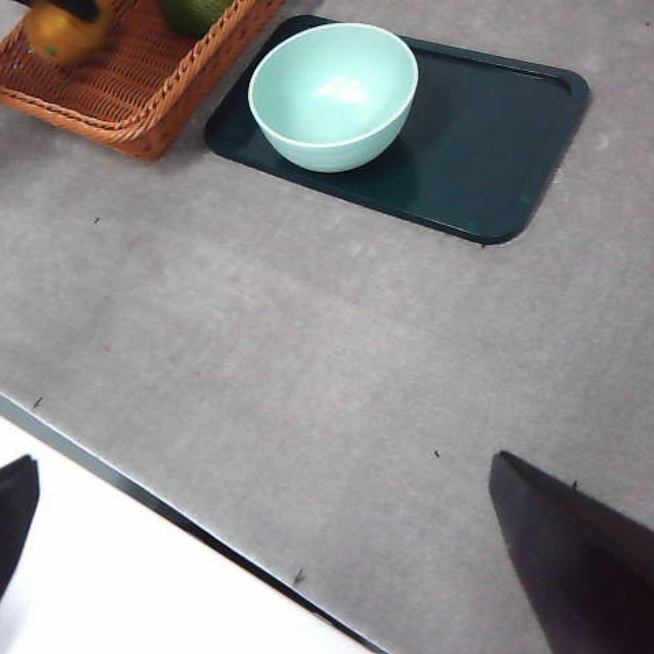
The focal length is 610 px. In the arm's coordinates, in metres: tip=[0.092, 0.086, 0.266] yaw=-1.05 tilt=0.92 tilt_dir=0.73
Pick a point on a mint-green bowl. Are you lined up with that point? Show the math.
Mint-green bowl: pixel (330, 94)
Spot straight below the gripper: (382, 606)
Offset right in the picture ≈ -0.005 m
Offset up in the picture ≈ 0.371 m
Picture right, in the arm's axes = (cos(yaw), sin(yaw)) = (cos(-1.05), sin(-1.05)) = (0.498, -0.867)
Picture up, in the arm's axes = (-sin(yaw), cos(yaw)) = (0.867, 0.498)
Move = offset right · picture right + offset up · picture up = -0.005 · (0.498, -0.867) + 0.371 · (0.867, 0.498) = (0.319, 0.189) m
Goal = tip + move = (0.092, 0.086) + (0.319, 0.189) = (0.411, 0.275) m
Distance to move = √(0.319² + 0.189²) = 0.371 m
Lined up (within 0.02 m)? 0.371 ≥ 0.02, so no
